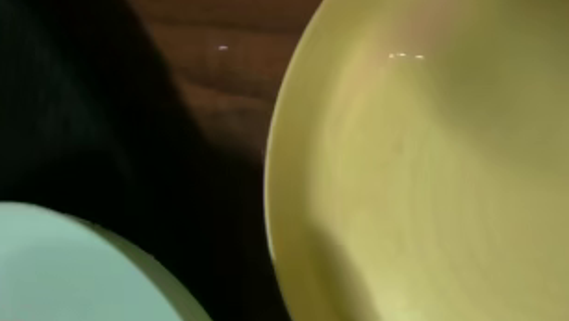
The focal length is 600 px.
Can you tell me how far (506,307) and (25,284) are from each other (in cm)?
16.9

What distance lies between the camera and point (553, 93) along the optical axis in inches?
6.56

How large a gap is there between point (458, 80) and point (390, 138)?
2.7 centimetres

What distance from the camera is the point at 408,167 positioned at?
18.3cm

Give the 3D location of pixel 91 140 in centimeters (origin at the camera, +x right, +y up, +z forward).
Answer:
(-6.5, 0.6, 22.2)

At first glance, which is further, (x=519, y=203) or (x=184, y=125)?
(x=184, y=125)

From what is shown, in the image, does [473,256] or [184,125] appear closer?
[473,256]

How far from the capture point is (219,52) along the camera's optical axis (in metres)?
0.21

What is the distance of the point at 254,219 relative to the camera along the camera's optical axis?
0.21 m

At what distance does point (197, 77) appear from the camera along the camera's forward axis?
21.0 centimetres

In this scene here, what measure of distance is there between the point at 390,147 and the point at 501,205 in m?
0.04

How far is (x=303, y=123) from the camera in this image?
0.18 meters

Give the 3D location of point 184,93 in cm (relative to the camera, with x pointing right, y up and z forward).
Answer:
(-3.2, 2.2, 21.2)

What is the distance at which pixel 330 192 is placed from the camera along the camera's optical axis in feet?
0.62

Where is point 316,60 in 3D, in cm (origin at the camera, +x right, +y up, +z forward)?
(1.0, 2.9, 18.1)

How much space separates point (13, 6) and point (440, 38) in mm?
147

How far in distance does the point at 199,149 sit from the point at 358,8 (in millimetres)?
73

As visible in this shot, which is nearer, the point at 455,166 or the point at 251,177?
the point at 455,166

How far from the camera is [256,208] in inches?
8.08

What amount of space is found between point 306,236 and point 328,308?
0.079 ft

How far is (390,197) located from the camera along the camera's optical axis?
7.30 inches
